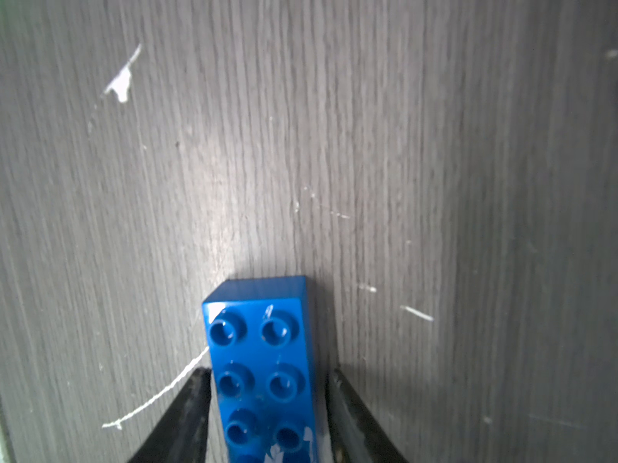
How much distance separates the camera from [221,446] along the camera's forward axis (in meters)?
0.104

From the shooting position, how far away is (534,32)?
0.073 metres

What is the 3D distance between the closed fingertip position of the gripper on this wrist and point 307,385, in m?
0.021

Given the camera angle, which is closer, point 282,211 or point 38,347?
point 282,211

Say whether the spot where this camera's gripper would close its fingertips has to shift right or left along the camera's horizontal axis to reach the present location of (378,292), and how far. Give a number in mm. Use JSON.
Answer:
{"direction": "right", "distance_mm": 32}

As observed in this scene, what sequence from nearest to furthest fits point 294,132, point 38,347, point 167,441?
point 167,441 → point 294,132 → point 38,347

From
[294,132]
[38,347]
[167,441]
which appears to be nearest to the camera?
[167,441]

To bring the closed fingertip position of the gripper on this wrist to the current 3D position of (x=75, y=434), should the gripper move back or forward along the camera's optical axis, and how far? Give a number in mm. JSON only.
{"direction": "forward", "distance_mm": 17}

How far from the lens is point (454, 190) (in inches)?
3.16

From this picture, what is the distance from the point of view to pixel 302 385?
77 millimetres

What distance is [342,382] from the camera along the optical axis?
0.087 m

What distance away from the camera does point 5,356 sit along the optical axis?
10.9 centimetres

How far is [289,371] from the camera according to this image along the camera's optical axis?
7.5cm

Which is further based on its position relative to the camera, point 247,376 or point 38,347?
point 38,347

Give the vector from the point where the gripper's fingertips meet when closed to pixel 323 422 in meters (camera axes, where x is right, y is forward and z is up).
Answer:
(0.015, 0.003, -0.015)

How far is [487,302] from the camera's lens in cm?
8.5

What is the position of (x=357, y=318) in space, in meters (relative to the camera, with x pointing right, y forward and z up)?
(0.016, 0.089, -0.027)

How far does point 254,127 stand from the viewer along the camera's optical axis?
82mm

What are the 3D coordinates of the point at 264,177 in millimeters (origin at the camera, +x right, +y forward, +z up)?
(-15, 84, 17)

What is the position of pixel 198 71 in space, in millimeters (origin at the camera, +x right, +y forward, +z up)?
(-36, 80, 48)

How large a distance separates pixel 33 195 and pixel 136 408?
0.309 ft

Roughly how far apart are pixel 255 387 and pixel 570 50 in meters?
0.119

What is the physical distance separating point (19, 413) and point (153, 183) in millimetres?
138

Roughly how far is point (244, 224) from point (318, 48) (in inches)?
2.15

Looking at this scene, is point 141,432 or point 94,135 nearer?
point 94,135

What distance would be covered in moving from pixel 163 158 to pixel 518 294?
0.119 metres

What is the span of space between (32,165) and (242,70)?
9.2 centimetres
